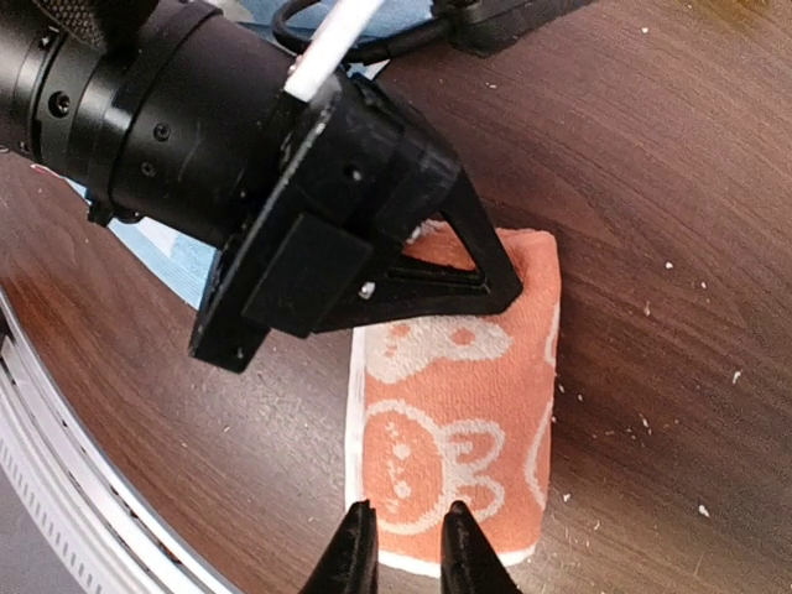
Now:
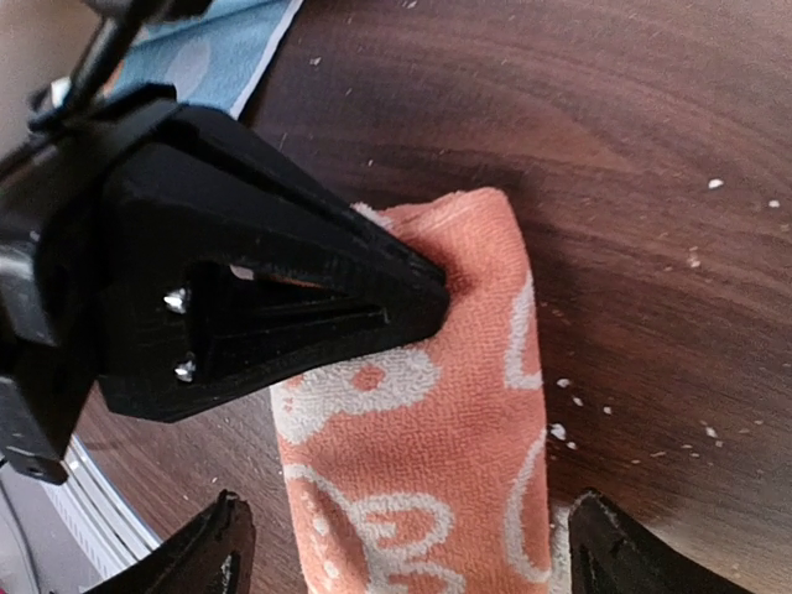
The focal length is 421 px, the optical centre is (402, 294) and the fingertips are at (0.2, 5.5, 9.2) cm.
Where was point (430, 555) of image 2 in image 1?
[488, 470]
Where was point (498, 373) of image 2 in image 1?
[542, 349]
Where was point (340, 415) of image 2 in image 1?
[442, 360]
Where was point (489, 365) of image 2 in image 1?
[540, 343]
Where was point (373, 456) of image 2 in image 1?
[464, 391]
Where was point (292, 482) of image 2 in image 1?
[377, 416]
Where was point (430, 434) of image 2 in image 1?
[503, 381]
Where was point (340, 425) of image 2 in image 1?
[442, 367]
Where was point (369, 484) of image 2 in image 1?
[458, 411]
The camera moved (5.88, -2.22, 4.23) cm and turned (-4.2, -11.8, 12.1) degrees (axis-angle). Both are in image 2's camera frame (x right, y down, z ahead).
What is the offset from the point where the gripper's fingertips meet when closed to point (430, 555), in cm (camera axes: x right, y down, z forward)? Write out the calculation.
In image 1: (488, 470)
Lens distortion: noticeable, but triangulation still works here
Without the rotation = (488, 470) rotated by (4.2, 11.8, -12.1) degrees = (614, 414)
Disparity in x = 614 - 430 = 184 px
Pixels from centre = 614 - 402 = 212 px
Depth = (focal length × move right - pixels from centre × move ahead) / disparity = (421 × 5.88 - 212 × 4.23) / 184 = (2475.48 - 896.76) / 184 = 1578.72 / 184 = 8.6 cm
Right of the camera ≈ 0.7 cm
Down from the camera ≈ 6.1 cm
From the fingertips = (right, down, depth) - fingertips = (0.7, 6.1, 8.6) - (0.2, 5.5, 9.2) = (0.5, 0.6, -0.6) cm
Between the fingers? yes
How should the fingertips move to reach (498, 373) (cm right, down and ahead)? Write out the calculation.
In image 1: (542, 349)
Lens distortion: small
Without the rotation = (542, 349) rotated by (4.2, 11.8, -12.1) degrees = (652, 279)
Disparity in x = 652 - 498 = 154 px
Pixels from centre = 652 - 402 = 250 px
Depth = (focal length × move right - pixels from centre × move ahead) / disparity = (421 × 5.88 - 250 × 4.23) / 154 = (2475.48 - 1057.5) / 154 = 1417.98 / 154 = 9.2 cm
Right of the camera = (x - centre x) × depth / focal length = (498 - 402) × 9.2 / 421 = 2.1 cm
Down from the camera = (y - centre y) × depth / focal length = (373 - 294) × 9.2 / 421 = 1.7 cm
From the fingertips = (right, down, depth) - fingertips = (2.1, 1.7, 9.2) - (0.2, 5.5, 9.2) = (1.9, -3.8, 0.0) cm
Between the fingers? no
